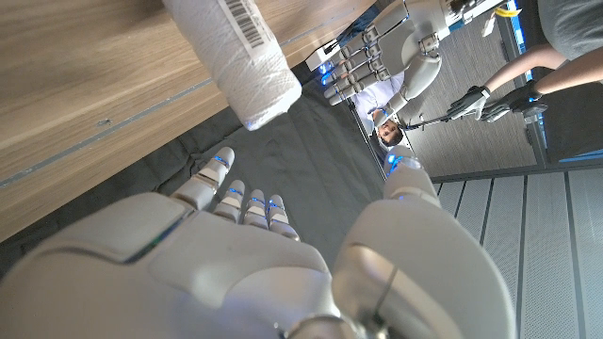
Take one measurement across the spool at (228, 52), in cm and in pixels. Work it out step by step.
True size ≈ 4.6 cm
Opposite edges: (205, 67), (269, 28)
Size in pixels = √((269 - 205)² + (67 - 28)²) = 75 px
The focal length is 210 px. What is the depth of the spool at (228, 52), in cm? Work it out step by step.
Distance = focal length × true size / size in pixels = 210 × 4.6 / 75 = 12.9 cm
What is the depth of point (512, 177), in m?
1.603
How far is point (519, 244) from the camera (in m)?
1.269
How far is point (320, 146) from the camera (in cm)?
93.3
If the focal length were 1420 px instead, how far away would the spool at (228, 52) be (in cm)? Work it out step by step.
Distance = focal length × true size / size in pixels = 1420 × 4.6 / 75 = 87.1 cm
